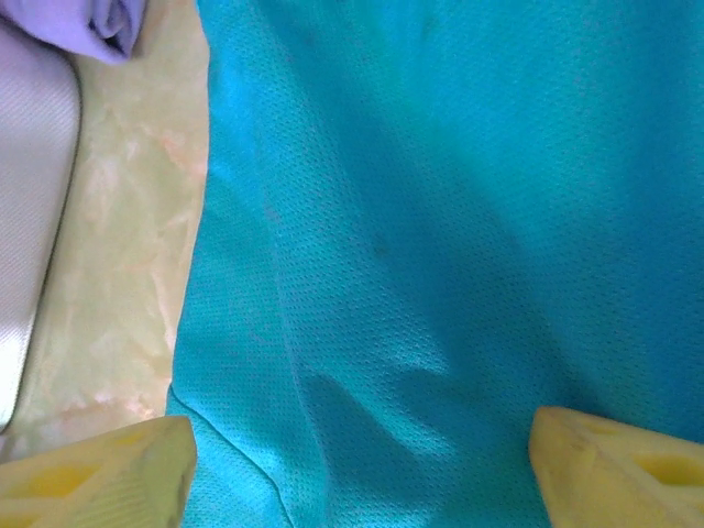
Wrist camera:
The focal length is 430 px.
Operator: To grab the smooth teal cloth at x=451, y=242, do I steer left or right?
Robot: In the photo, the smooth teal cloth at x=451, y=242 is found to the right of the gripper.
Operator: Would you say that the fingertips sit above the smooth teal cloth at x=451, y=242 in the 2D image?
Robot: No.
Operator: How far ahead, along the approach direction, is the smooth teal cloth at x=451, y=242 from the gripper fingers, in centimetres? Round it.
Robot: The remaining forward travel before the fingers are even with the smooth teal cloth at x=451, y=242 is 3 centimetres.
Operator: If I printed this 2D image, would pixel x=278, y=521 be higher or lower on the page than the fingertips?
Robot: Pixel x=278, y=521 is lower in the 2D image.
